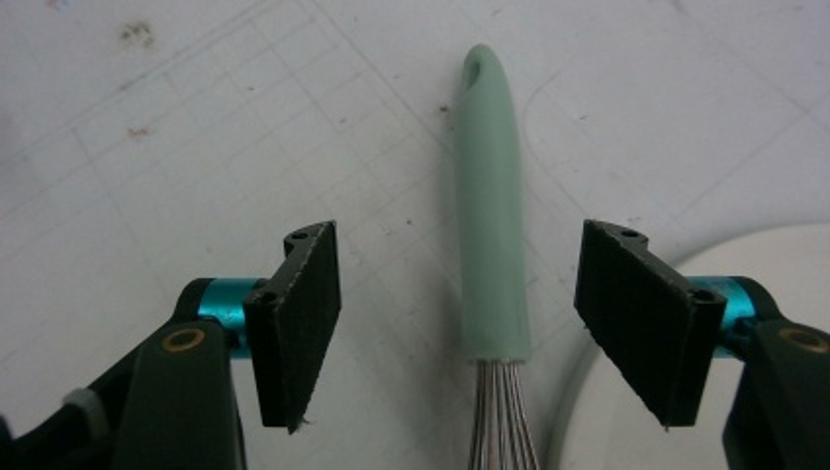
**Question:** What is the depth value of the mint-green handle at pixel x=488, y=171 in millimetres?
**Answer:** 153

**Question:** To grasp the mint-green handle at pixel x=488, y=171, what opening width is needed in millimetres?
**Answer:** 22

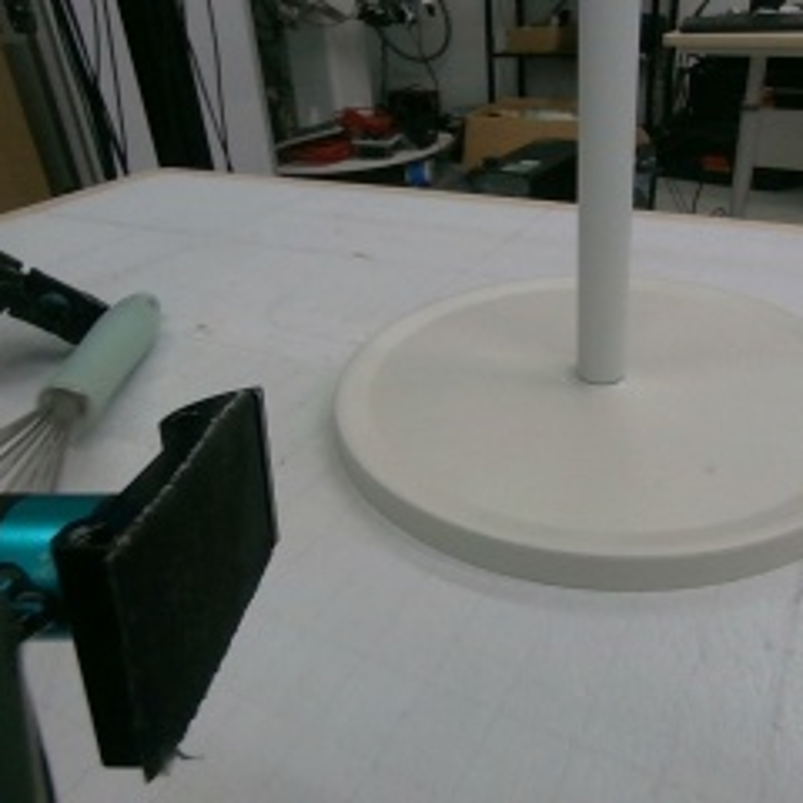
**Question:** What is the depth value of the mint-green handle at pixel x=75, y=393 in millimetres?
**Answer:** 290

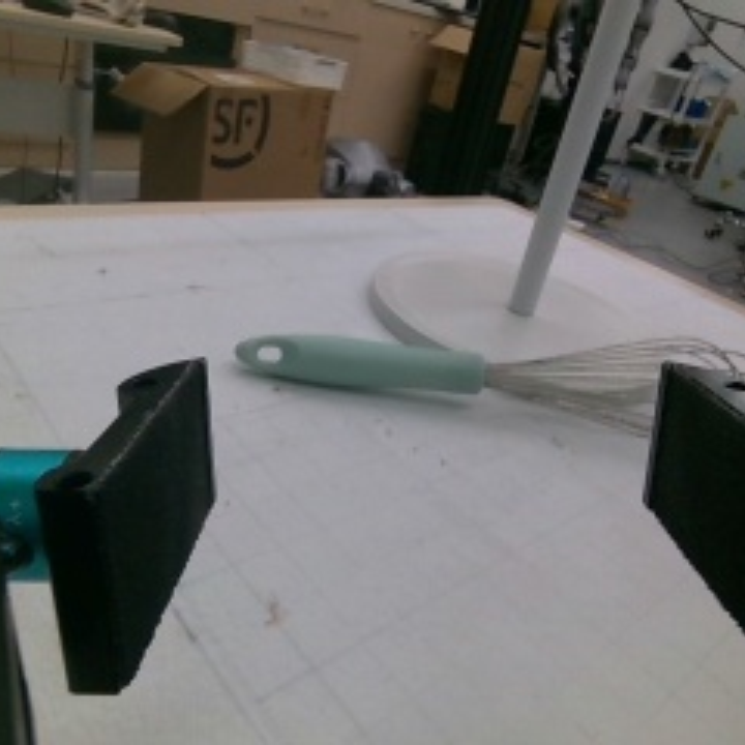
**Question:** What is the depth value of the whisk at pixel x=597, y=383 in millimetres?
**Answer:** 398

